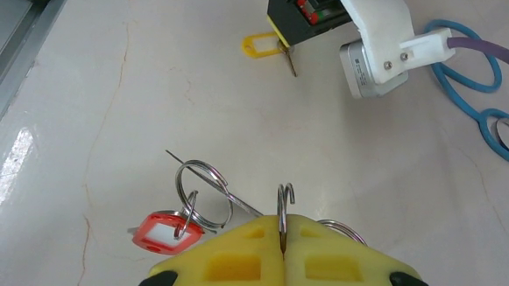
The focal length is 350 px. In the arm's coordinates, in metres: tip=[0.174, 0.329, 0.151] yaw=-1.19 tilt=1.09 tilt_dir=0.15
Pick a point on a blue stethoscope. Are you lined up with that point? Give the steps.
Blue stethoscope: pixel (487, 87)
Going straight down, the gripper lands at: (185, 285)
Error right in the picture: about 0.344 m
Error up in the picture: about 0.243 m
Picture right, in the arm's axes = (cos(yaw), sin(yaw)) = (cos(-1.19), sin(-1.19)) = (0.372, -0.928)
Picture up, in the arm's axes = (-sin(yaw), cos(yaw)) = (0.928, 0.372)
Move = error right * picture right + error up * picture up = 0.344 * (0.372, -0.928) + 0.243 * (0.928, 0.372) = (0.353, -0.229) m
New position = tip + move = (0.174, 0.329) + (0.353, -0.229) = (0.527, 0.100) m
Length of the move = sqrt(0.353^2 + (-0.229)^2) = 0.421 m
Lined up (within 0.02 m)? 0.421 >= 0.02, so no
